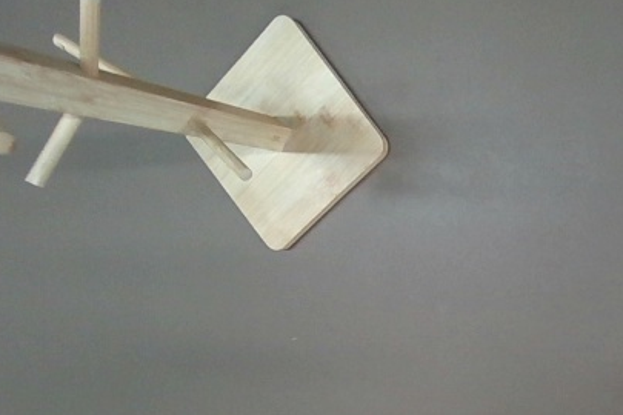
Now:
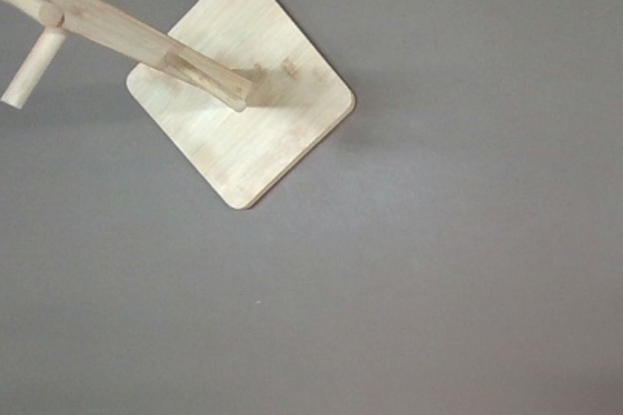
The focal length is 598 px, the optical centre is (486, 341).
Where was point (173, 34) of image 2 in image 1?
[219, 87]
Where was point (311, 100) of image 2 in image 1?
[345, 147]
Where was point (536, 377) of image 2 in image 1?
out of view
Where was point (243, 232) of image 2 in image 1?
[280, 272]
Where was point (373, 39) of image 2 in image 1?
[407, 85]
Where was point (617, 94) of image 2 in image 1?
out of view
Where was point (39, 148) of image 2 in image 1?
[112, 186]
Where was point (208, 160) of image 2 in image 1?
[251, 203]
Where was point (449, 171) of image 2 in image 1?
[479, 221]
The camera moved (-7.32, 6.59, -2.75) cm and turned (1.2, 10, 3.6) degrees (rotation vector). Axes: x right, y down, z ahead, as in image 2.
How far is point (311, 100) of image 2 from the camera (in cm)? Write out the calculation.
Same point in image 1: (345, 147)
Lens distortion: small
Without the rotation = (345, 147) rotated by (-1.2, -10, -3.6) degrees = (218, 163)
Shift in x = 218 - 311 = -93 px
Pixels from centre = 218 - 486 = -268 px
Depth = (focal length * move right - pixels from centre * move ahead) / shift = (598 * (-7.32) - (-268) * (-2.75)) / (-93) = (-4377.36 - 737) / (-93) = -5114.36 / (-93) = 55.0 cm
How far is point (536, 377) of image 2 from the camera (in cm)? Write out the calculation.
Same point in image 1: out of view, so can't triangulate
Estimated depth: about 59.2 cm
